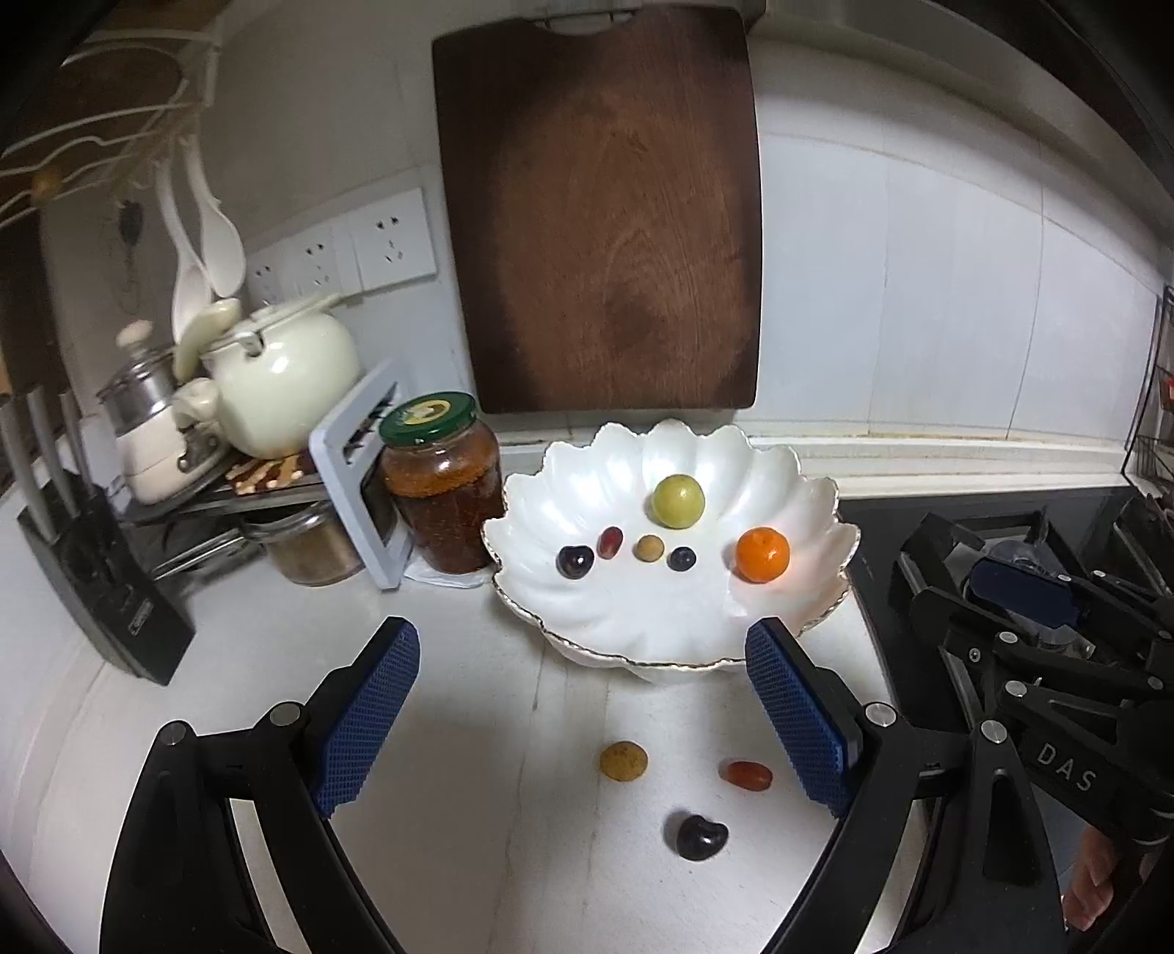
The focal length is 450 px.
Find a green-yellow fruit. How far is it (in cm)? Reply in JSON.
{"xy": [679, 498], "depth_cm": 38.7}
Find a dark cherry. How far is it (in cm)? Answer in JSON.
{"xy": [698, 839], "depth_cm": 18.1}
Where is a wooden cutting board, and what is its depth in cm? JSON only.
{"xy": [601, 160], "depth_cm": 28.9}
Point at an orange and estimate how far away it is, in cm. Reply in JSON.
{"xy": [764, 551], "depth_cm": 32.6}
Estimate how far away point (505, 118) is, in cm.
26.9
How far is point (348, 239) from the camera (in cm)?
35.5
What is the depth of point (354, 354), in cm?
37.5
